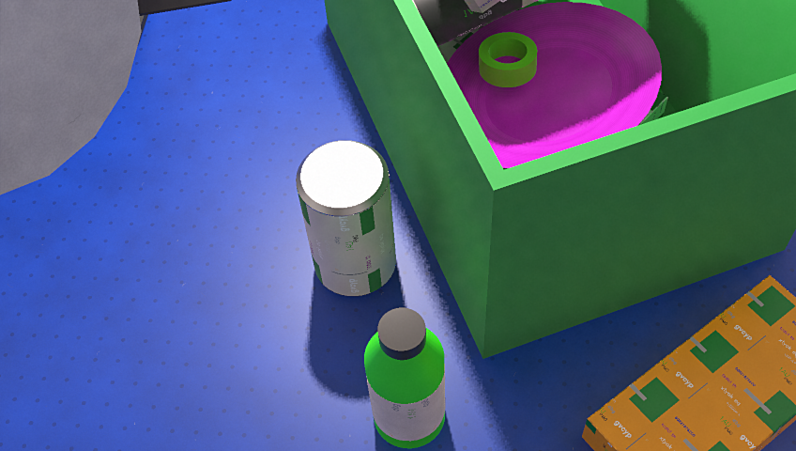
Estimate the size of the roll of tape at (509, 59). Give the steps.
True size ≈ 4.7 cm
Opposite edges: (479, 59), (536, 59)
Size in pixels = 536 - 479 = 57 px
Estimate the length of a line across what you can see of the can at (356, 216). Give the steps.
True size ≈ 6.3 cm
Opposite edges: (305, 224), (392, 212)
Size in pixels = √((392 - 305)² + (224 - 212)²) = 88 px
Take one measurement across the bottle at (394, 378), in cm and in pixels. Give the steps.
True size ≈ 5.0 cm
Opposite edges: (367, 378), (444, 378)
Size in pixels = 444 - 367 = 77 px
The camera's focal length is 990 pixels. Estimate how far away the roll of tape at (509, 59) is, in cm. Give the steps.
Depth = focal length · true size / size in pixels = 990 · 4.7 / 57 = 81.6 cm
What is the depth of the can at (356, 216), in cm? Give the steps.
Depth = focal length · true size / size in pixels = 990 · 6.3 / 88 = 70.9 cm
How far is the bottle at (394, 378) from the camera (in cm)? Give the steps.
Depth = focal length · true size / size in pixels = 990 · 5.0 / 77 = 64.3 cm
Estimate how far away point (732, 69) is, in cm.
75.7
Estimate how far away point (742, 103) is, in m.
0.593
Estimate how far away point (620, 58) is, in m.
0.814
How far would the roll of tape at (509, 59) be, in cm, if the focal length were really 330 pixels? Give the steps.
Depth = focal length · true size / size in pixels = 330 · 4.7 / 57 = 27.2 cm
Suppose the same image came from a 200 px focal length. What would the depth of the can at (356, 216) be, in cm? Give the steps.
Depth = focal length · true size / size in pixels = 200 · 6.3 / 88 = 14.3 cm
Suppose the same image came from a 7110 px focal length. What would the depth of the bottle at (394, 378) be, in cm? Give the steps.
Depth = focal length · true size / size in pixels = 7110 · 5.0 / 77 = 461.7 cm
